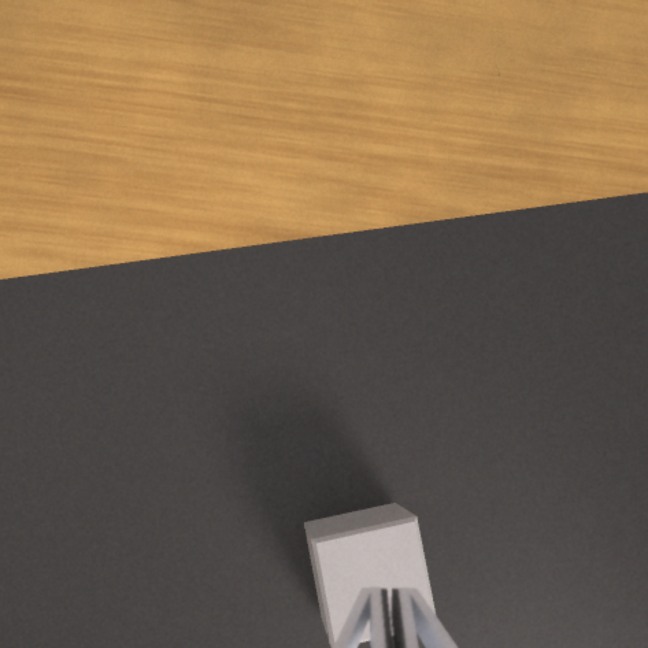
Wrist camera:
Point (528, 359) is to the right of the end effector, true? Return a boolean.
true
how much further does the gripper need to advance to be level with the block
roughly 3.2 inches
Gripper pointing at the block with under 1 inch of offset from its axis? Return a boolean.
false
